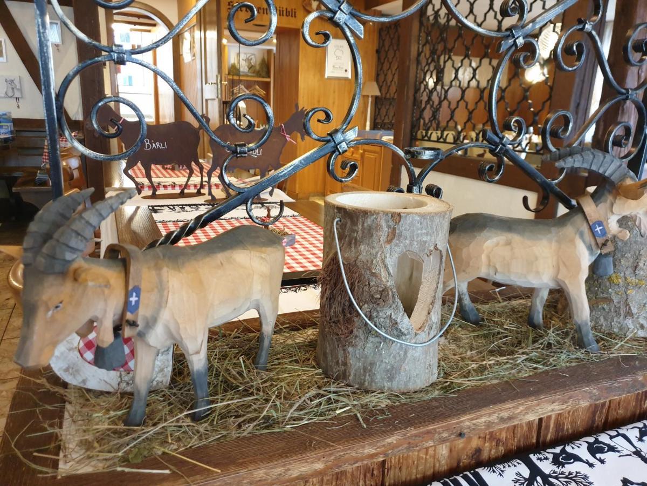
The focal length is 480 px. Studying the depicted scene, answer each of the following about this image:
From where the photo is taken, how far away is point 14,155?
3.80m

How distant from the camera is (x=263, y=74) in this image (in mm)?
5609

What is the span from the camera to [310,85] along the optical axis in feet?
16.1

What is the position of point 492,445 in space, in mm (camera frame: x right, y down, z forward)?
(288, 344, 821)

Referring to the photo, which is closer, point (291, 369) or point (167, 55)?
point (291, 369)

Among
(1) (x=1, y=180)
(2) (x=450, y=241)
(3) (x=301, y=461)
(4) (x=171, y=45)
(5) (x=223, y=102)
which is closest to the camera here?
(3) (x=301, y=461)

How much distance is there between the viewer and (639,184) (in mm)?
789

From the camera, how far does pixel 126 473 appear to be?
0.56 metres

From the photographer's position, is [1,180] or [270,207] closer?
[270,207]

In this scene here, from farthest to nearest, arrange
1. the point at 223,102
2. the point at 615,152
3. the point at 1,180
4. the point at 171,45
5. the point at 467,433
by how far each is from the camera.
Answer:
the point at 171,45 → the point at 1,180 → the point at 223,102 → the point at 615,152 → the point at 467,433

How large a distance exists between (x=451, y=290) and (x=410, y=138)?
3.94ft

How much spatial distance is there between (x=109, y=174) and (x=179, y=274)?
2398mm

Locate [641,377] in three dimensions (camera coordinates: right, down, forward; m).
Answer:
(0.58, 0.24, 0.88)

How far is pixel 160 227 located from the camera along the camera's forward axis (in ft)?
5.63

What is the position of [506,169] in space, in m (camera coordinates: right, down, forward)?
(0.67, -0.27, 1.76)

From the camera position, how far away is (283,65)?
5109 mm

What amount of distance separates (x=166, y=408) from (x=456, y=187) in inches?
65.3

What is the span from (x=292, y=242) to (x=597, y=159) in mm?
587

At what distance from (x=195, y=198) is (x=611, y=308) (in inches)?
70.2

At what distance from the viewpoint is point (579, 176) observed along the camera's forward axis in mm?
1409

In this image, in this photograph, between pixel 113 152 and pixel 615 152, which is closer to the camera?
pixel 615 152

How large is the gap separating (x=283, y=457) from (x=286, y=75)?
16.1ft

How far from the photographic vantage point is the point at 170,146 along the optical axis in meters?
2.18
